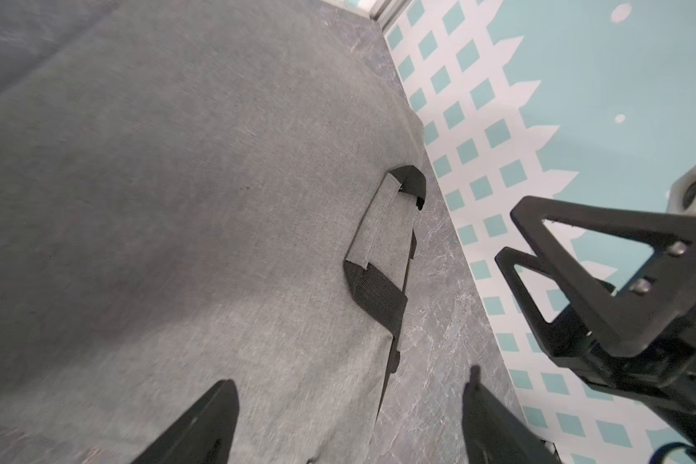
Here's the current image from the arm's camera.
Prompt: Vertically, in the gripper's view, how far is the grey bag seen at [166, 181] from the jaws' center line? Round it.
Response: Looks like 4 centimeters up.

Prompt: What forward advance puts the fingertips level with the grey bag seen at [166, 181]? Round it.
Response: About 11 centimeters.

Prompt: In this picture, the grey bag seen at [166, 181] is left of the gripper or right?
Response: Confirmed: left.

